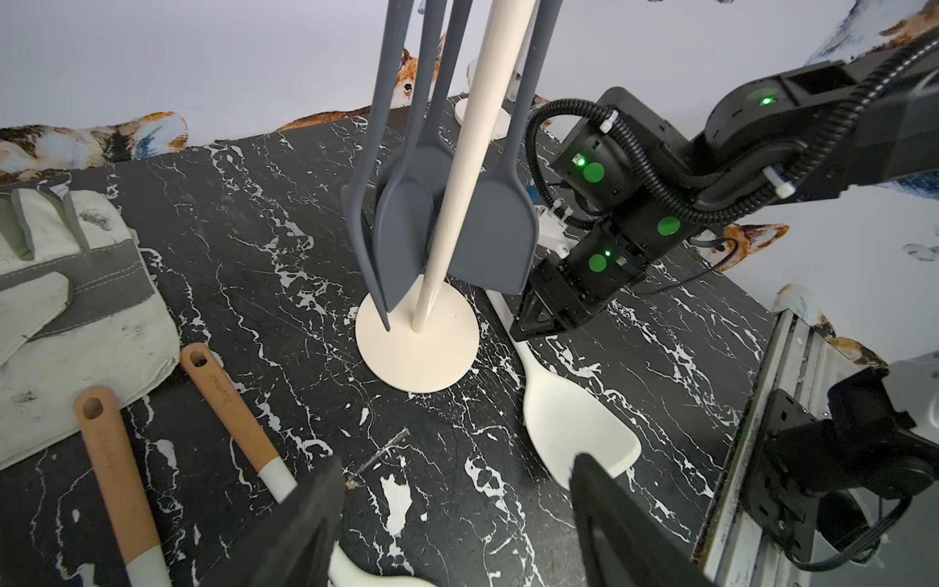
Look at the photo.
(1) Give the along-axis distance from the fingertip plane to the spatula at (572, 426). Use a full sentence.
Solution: The forward offset of the spatula at (572, 426) from the gripper's fingertips along the tool axis is 17.4 centimeters.
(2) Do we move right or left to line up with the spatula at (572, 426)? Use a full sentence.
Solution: Horizontally, the spatula at (572, 426) is offset from the gripper to the right.
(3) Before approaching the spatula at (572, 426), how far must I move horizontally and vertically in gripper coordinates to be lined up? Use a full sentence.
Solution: The in-plane displacement from the gripper axis to the spatula at (572, 426) amounts to 11.4 centimeters to the right and 18.0 centimeters down.
